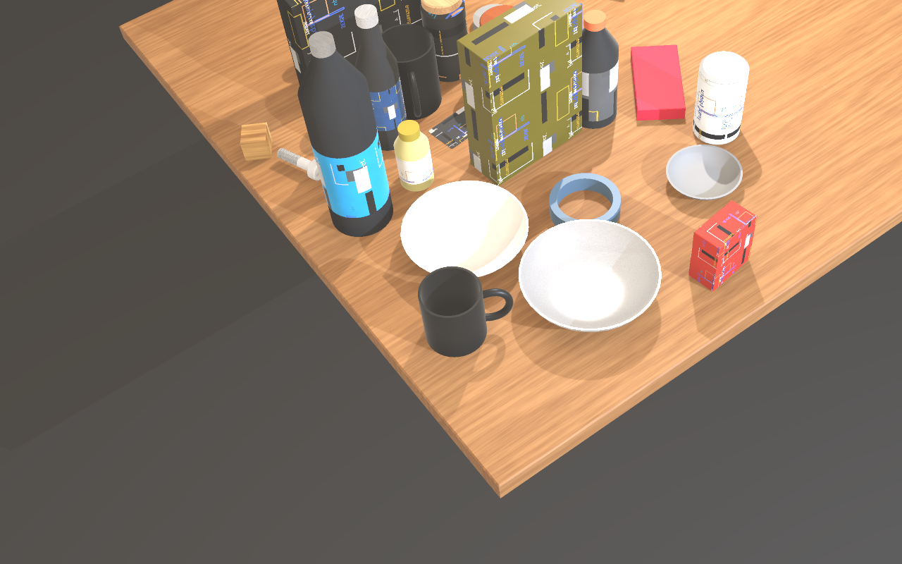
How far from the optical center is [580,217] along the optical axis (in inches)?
58.62

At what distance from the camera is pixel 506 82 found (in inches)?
55.39

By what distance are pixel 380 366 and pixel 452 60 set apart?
0.722m

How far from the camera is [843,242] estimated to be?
1.419 meters

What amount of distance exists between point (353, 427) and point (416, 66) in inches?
30.81

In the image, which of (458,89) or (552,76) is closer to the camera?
(552,76)

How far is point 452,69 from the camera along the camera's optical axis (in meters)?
1.655

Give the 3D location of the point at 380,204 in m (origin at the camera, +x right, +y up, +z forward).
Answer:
(-0.095, 0.106, 1.476)

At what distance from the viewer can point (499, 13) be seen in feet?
5.184

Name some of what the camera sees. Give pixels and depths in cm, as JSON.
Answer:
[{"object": "bowl", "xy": [465, 228], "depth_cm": 149.2}, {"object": "box", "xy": [657, 82], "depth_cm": 160.7}]

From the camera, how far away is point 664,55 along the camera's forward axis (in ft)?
5.388

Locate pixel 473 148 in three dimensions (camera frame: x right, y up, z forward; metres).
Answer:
(0.031, 0.188, 1.533)

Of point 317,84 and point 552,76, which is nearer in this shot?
point 317,84

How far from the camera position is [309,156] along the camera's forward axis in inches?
63.44

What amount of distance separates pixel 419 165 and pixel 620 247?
0.990ft

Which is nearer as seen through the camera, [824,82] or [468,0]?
[824,82]

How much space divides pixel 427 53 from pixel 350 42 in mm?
137

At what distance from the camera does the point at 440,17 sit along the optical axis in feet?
5.184
